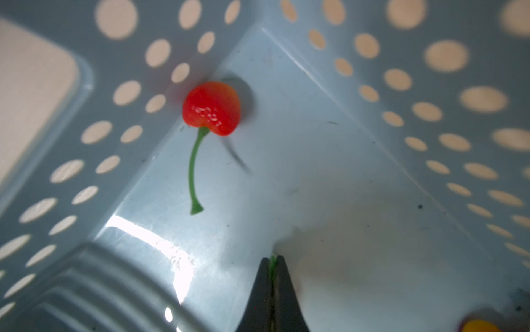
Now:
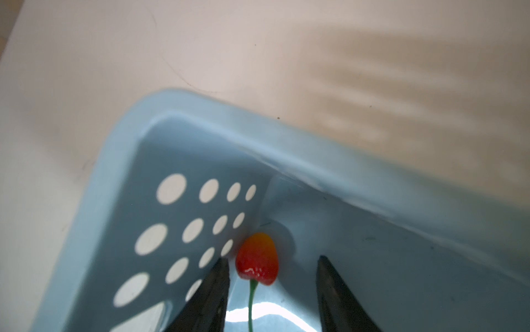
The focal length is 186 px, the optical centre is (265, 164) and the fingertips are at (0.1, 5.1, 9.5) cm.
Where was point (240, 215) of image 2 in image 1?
[209, 35]
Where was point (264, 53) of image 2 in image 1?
out of view
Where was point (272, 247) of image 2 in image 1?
[236, 98]
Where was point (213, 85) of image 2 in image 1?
out of view
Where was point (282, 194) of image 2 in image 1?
[258, 52]
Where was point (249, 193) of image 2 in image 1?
[230, 11]
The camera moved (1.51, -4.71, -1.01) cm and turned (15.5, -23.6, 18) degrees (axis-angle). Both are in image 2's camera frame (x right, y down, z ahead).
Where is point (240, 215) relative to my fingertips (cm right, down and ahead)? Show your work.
Match in image 1: (209, 35)
Lens distortion: small, but non-square pixels can throw off triangulation
Estimated depth ≈ 9.7 cm
Right of the camera ≈ -1.3 cm
Down from the camera ≈ 2.5 cm
Offset = (right, down, depth) - fingertips = (-1.3, 2.5, 9.7) - (0.1, 5.1, 9.5) = (-1.4, -2.6, 0.2) cm
Between the fingers? no
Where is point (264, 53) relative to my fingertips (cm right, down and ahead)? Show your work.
Match in image 1: out of view, so can't triangulate
Estimated depth ≈ 13.3 cm
Right of the camera ≈ -0.1 cm
Down from the camera ≈ -7.4 cm
Offset = (right, down, depth) - fingertips = (-0.1, -7.4, 13.3) - (0.1, 5.1, 9.5) = (-0.2, -12.5, 3.8) cm
Between the fingers? no
